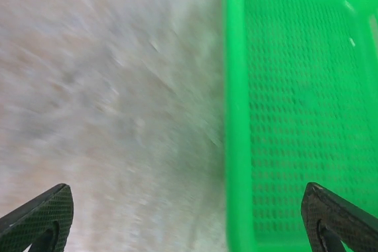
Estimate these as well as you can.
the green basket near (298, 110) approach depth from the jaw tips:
18.6 cm
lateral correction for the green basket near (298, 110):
12.6 cm right
